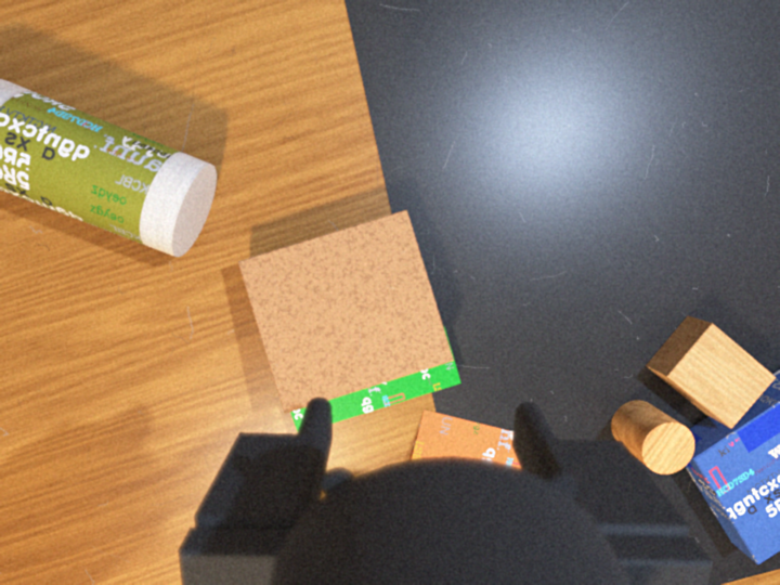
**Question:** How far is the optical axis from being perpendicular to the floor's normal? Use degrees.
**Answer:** 80 degrees

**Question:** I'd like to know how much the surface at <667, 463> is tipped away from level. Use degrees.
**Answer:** 0 degrees

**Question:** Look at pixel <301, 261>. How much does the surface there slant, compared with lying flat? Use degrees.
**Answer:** 11 degrees

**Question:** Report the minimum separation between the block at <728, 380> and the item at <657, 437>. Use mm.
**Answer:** 17 mm

